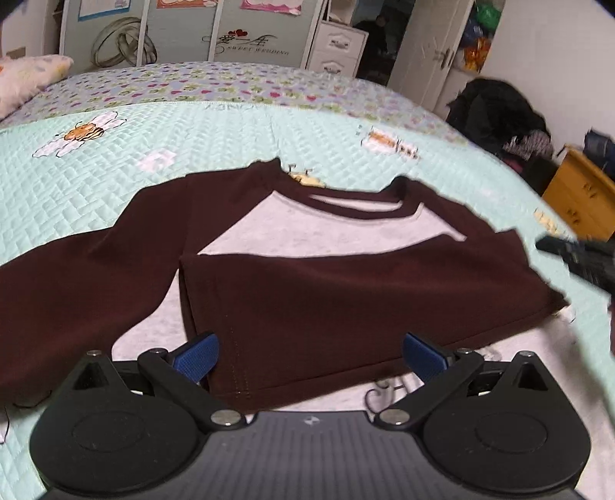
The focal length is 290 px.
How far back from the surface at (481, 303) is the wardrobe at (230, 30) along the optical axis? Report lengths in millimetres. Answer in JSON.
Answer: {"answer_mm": 1197}
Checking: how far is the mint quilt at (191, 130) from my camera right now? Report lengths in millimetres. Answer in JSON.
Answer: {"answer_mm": 378}
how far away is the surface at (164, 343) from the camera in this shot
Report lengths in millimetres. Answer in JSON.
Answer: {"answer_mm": 145}
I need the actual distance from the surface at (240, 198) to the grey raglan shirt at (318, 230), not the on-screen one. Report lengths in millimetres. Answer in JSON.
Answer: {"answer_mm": 79}
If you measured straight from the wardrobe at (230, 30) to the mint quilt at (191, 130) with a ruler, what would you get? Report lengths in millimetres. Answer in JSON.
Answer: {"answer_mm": 1780}
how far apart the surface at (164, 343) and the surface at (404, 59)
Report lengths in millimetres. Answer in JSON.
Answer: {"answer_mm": 3331}
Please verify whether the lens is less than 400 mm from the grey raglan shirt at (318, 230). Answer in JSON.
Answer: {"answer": true}
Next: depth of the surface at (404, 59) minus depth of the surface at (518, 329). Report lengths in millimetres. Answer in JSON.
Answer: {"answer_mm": 2142}
